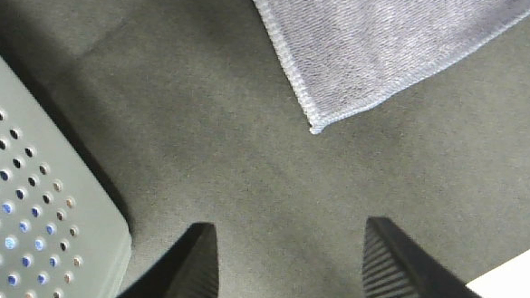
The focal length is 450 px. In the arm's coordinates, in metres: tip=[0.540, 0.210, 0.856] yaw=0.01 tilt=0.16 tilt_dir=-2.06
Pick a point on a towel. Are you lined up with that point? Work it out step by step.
Towel: at (365, 14)
Going straight down, the gripper lands at: (302, 79)
Offset right in the picture ~ 0.029 m
Offset up in the picture ~ 0.034 m
Picture right, in the arm's axes = (cos(yaw), sin(yaw)) = (cos(0.01), sin(0.01)) = (1.000, 0.010)
Picture up, in the arm's axes = (-sin(yaw), cos(yaw)) = (-0.010, 1.000)
Move = offset right * picture right + offset up * picture up = 0.029 * (1.000, 0.010) + 0.034 * (-0.010, 1.000) = (0.029, 0.034) m
Goal = tip + move = (0.540, 0.210) + (0.029, 0.034) = (0.569, 0.244) m
Length of the move = sqrt(0.029**2 + 0.034**2) = 0.045 m
Lined up (within 0.02 m)? 0.045 >= 0.02, so no
